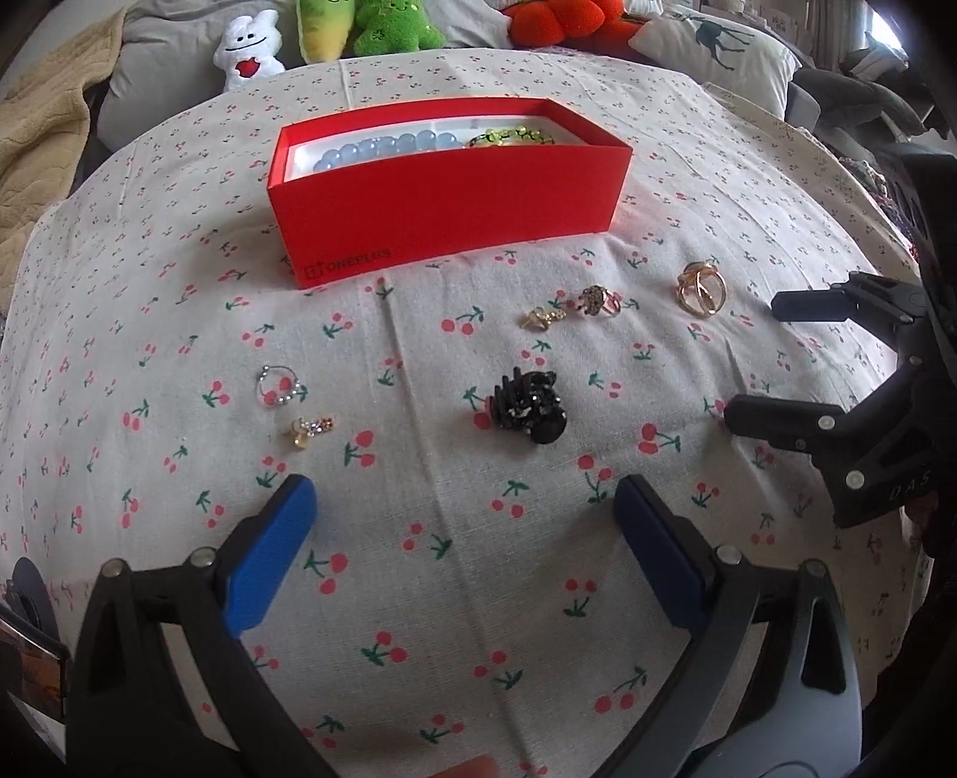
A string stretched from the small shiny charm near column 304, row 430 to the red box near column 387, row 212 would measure 9.6cm.
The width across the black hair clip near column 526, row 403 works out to 2.4cm.
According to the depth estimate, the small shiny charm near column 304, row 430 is 12.2cm from the camera.
